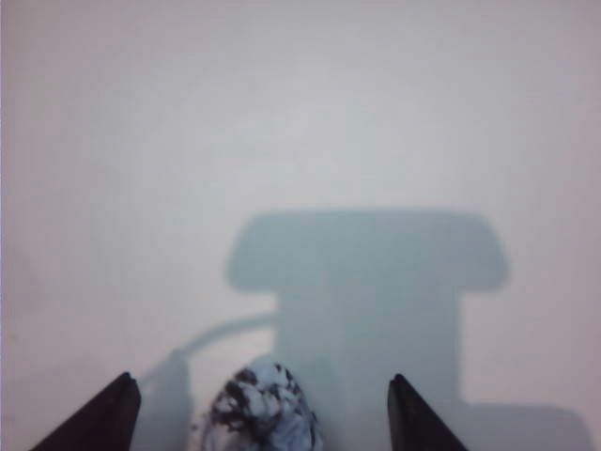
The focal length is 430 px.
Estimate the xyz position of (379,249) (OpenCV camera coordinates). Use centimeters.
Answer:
(2.3, 0.8, 13.5)

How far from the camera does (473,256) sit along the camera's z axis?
0.132 meters

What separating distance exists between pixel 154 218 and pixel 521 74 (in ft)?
0.443

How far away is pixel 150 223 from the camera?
5.63 inches

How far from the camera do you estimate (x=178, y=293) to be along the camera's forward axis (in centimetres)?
13.6

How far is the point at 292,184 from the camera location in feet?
0.470

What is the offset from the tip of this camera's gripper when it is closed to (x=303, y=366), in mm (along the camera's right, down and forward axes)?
(8, 5, 31)

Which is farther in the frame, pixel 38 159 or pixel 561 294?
pixel 38 159

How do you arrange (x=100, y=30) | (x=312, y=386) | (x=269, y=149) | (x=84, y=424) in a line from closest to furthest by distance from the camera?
(x=84, y=424) < (x=312, y=386) < (x=269, y=149) < (x=100, y=30)

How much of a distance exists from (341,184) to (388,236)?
0.076 ft

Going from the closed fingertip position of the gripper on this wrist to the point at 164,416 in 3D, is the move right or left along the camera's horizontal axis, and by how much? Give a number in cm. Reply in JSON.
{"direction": "left", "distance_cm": 3.2}

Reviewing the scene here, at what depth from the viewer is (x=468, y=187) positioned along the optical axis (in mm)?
138

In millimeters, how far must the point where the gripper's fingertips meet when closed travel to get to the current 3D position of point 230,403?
13

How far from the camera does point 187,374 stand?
12.8cm

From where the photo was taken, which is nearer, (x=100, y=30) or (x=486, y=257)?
(x=486, y=257)

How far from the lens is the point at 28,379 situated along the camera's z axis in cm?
13.1

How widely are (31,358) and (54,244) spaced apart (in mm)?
36

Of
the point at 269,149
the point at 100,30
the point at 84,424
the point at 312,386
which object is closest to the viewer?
the point at 84,424

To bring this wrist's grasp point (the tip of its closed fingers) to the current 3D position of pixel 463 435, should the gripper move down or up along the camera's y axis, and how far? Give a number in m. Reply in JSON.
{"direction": "down", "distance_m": 0.021}

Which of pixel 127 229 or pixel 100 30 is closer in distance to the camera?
pixel 127 229

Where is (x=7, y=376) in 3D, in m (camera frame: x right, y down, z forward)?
(-0.093, 0.047, 0.132)

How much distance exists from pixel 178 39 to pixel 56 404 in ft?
0.433

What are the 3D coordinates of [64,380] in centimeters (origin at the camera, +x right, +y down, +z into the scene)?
(-7.4, 4.7, 13.1)

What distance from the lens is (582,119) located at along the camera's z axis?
0.466 feet

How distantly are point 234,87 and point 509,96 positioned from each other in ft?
0.315

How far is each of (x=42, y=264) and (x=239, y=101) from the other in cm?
8.6

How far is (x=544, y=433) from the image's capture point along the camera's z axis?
11.7 cm
